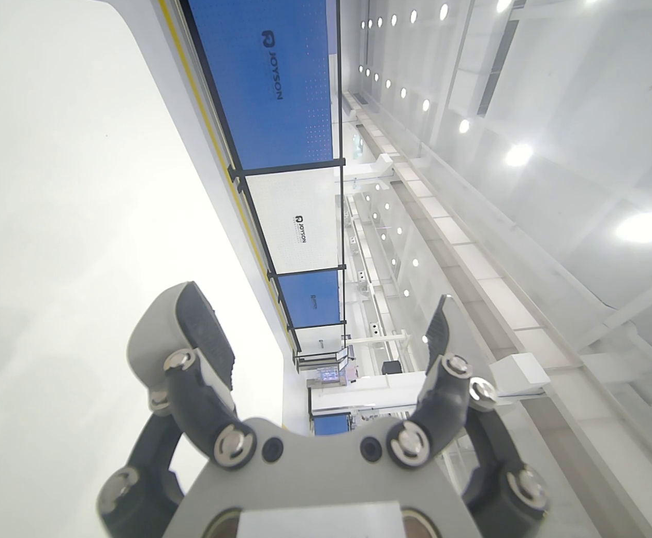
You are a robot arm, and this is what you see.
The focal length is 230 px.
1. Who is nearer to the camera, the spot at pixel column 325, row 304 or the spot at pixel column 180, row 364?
The spot at pixel column 180, row 364.
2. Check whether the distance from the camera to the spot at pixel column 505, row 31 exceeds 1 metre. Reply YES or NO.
YES.
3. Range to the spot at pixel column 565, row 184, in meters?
2.75 metres.
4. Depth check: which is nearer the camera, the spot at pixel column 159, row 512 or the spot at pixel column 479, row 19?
The spot at pixel column 159, row 512.
